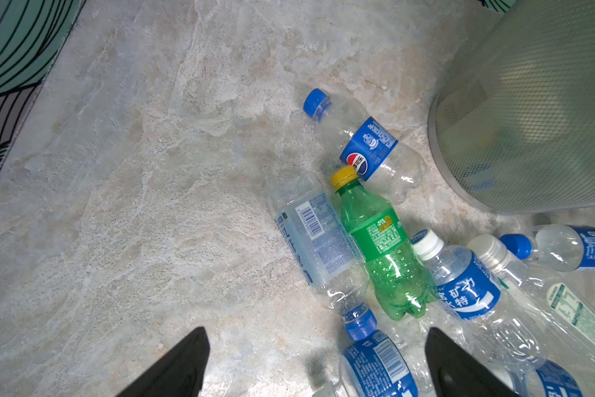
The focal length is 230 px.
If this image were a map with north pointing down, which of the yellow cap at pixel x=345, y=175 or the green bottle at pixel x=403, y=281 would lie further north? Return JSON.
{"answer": "the green bottle"}
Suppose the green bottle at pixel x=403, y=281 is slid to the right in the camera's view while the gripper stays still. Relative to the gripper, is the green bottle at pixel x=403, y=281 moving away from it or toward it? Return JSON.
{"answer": "away from it"}
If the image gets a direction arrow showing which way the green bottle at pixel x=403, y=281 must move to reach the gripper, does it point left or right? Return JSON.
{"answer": "left"}
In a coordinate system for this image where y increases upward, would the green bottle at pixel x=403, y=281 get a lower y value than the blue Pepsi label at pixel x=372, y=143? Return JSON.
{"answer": "yes"}
